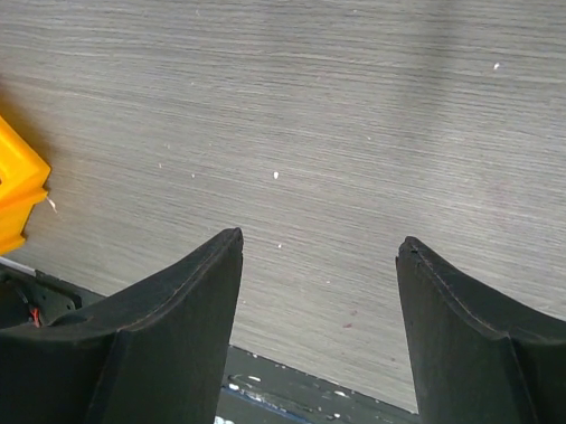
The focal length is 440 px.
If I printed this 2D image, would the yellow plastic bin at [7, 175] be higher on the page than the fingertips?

Yes.

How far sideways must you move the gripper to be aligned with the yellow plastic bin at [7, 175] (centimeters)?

29 cm to the left.

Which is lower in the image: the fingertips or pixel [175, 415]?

Pixel [175, 415].

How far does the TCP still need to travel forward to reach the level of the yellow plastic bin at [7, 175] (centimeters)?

18 cm.

